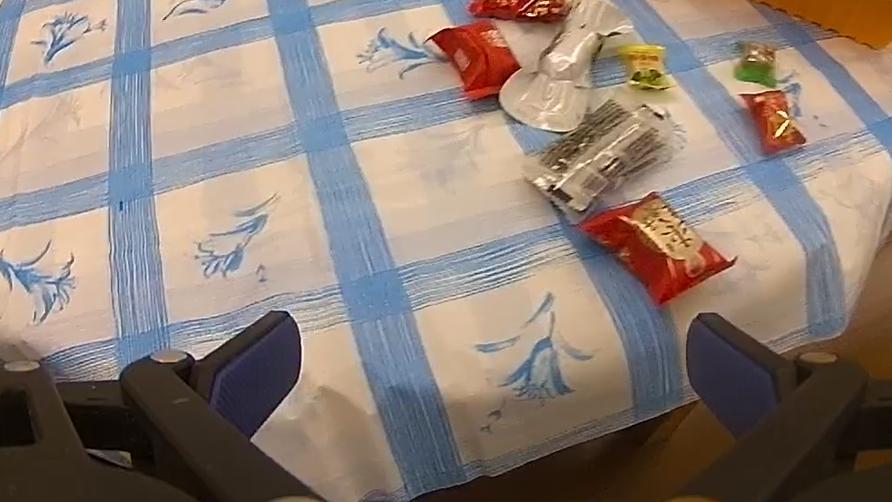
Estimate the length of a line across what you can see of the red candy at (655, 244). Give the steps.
True size ≈ 3.5 cm
Endpoints: (630, 270), (681, 219)
Apparent size = √((681 - 630)² + (270 - 219)²) = 72 px
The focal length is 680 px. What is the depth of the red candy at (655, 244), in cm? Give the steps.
Depth = focal length · true size / apparent size = 680 · 3.5 / 72 = 33.1 cm
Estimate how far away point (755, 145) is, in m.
0.399
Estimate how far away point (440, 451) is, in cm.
28.6
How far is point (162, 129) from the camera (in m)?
0.377
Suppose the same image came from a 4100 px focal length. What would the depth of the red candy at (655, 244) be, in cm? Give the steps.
Depth = focal length · true size / apparent size = 4100 · 3.5 / 72 = 199.3 cm
